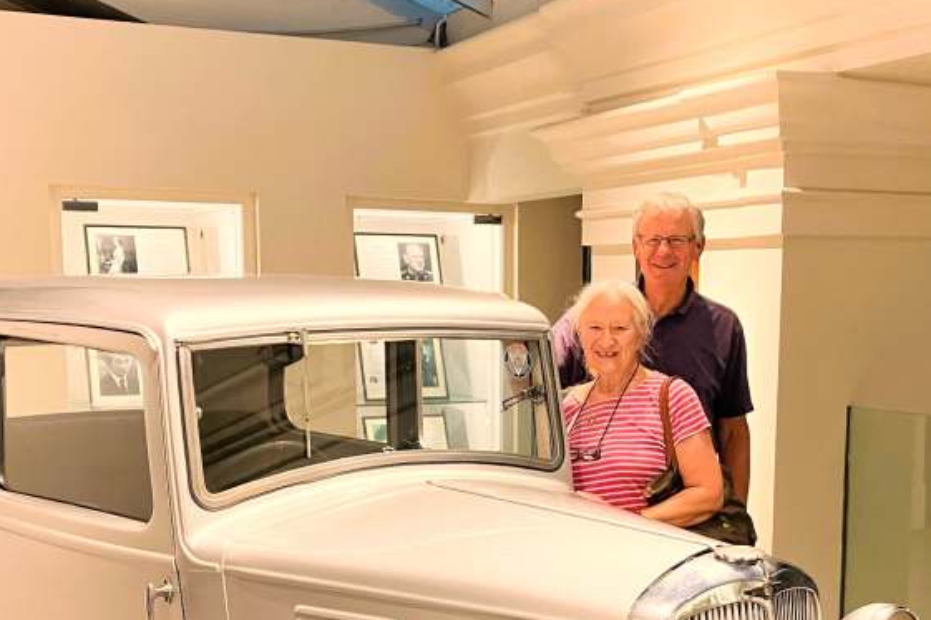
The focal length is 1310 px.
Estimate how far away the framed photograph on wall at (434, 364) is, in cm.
304.1
